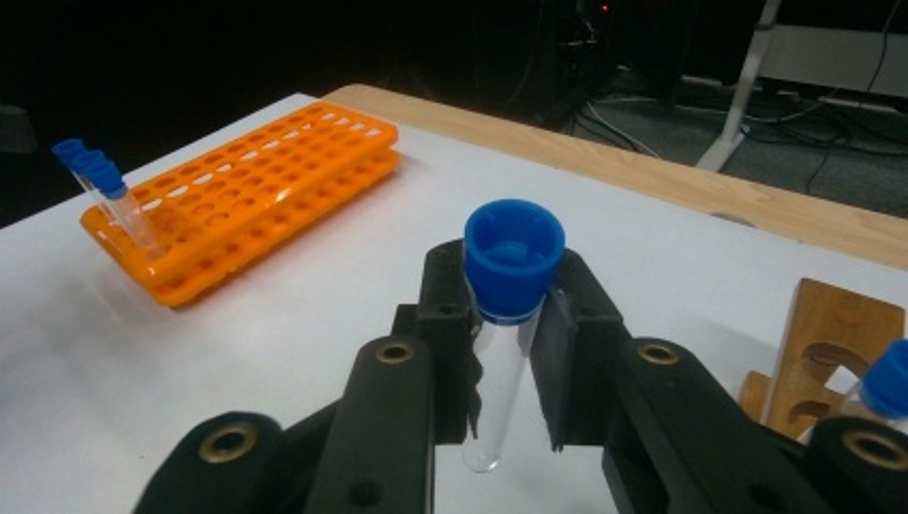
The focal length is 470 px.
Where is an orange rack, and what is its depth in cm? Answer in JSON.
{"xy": [255, 159], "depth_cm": 40.6}
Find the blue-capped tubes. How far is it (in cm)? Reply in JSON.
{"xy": [97, 178], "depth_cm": 27.1}
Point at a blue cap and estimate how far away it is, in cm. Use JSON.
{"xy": [510, 258], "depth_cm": 8.3}
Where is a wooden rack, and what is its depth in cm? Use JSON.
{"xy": [831, 333], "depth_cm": 17.7}
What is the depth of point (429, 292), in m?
0.080
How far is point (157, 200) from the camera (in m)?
0.374
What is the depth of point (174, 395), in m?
0.286
